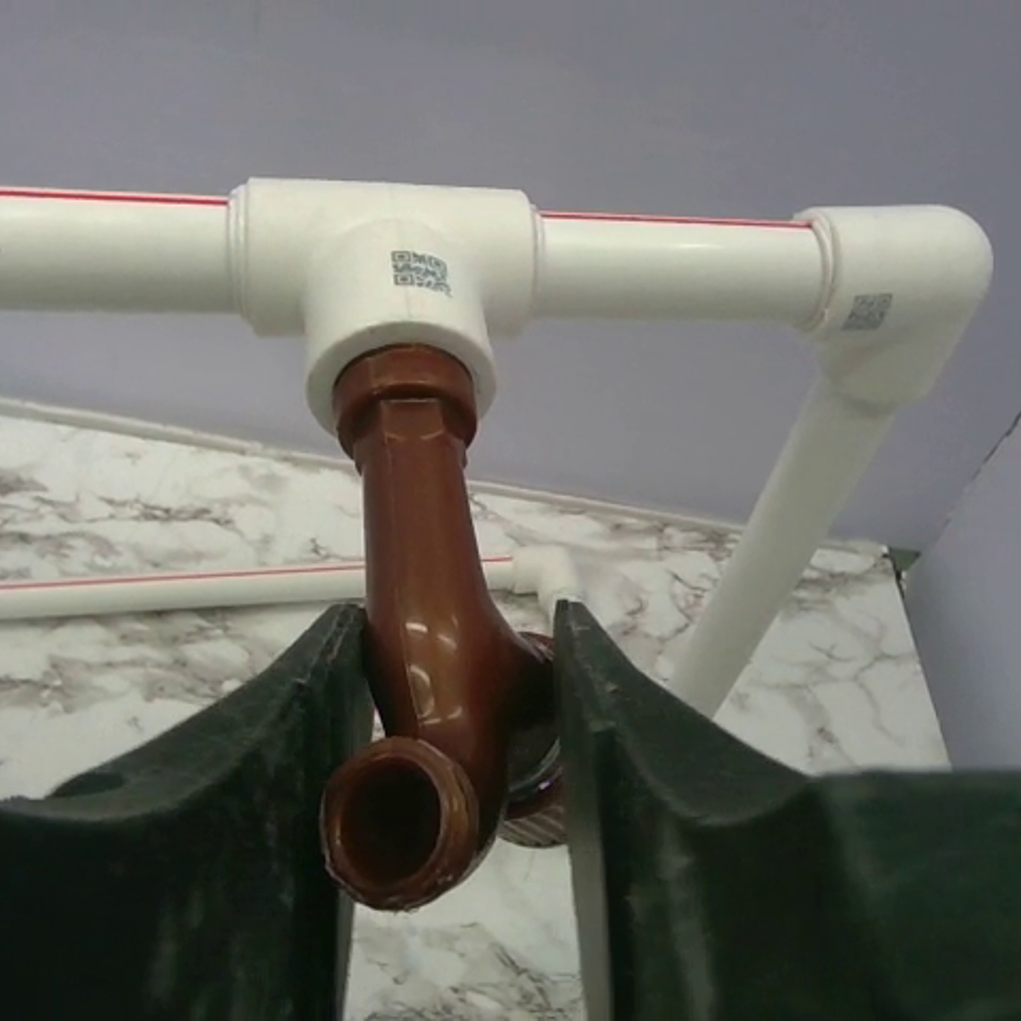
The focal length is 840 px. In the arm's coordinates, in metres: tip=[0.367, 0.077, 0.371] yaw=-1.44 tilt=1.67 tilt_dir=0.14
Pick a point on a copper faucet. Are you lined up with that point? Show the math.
Copper faucet: at (424, 802)
Going straight down, the gripper lands at: (461, 625)
Offset right in the image: about -0.005 m
Offset up in the image: about -0.046 m
Image right, in the arm's axes = (cos(yaw), sin(yaw)) = (cos(-1.44), sin(-1.44)) = (0.130, -0.991)
Image up, in the arm's axes = (-sin(yaw), cos(yaw)) = (0.991, 0.130)
Move = offset right * image right + offset up * image up = -0.005 * (0.130, -0.991) + (-0.046) * (0.991, 0.130) = (-0.046, -0.001) m
Goal = tip + move = (0.367, 0.077) + (-0.046, -0.001) = (0.321, 0.076) m
Length of the move = sqrt((-0.046)^2 + (-0.001)^2) = 0.046 m
Lined up (within 0.02 m)? 0.046 >= 0.02, so no
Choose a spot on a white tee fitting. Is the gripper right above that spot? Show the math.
White tee fitting: at (356, 266)
Going straight down, the gripper lands at: (461, 625)
Offset right in the image: about -0.025 m
Offset up in the image: about 0.055 m
Image right, in the arm's axes = (cos(yaw), sin(yaw)) = (cos(-1.44), sin(-1.44)) = (0.130, -0.991)
Image up, in the arm's axes = (-sin(yaw), cos(yaw)) = (0.991, 0.130)
Move = offset right * image right + offset up * image up = -0.025 * (0.130, -0.991) + 0.055 * (0.991, 0.130) = (0.051, 0.032) m
Goal = tip + move = (0.367, 0.077) + (0.051, 0.032) = (0.418, 0.109) m
Length of the move = sqrt(0.051^2 + 0.032^2) = 0.060 m
Lined up (within 0.02 m)? 0.060 >= 0.02, so no
